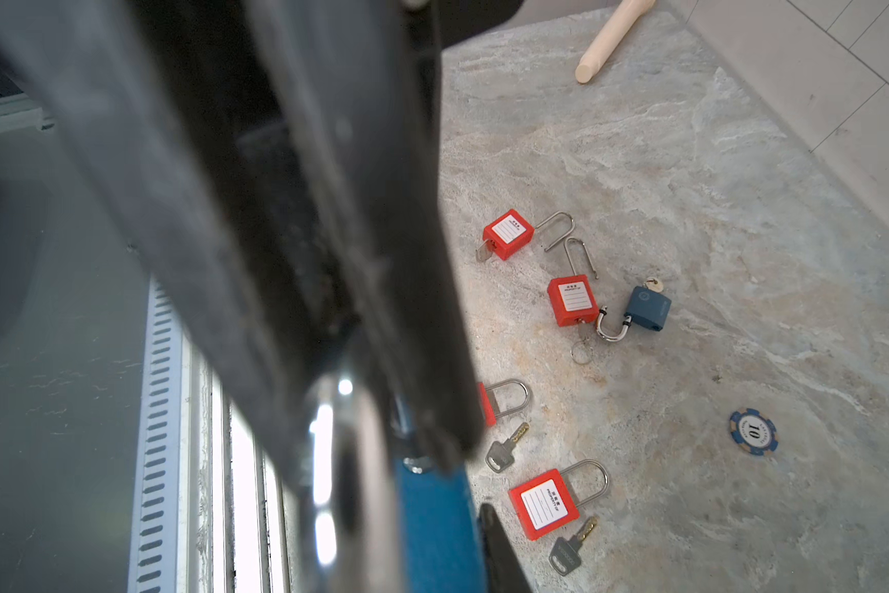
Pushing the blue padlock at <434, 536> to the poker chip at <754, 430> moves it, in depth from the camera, farther
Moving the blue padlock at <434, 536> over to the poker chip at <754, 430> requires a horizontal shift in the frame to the right.
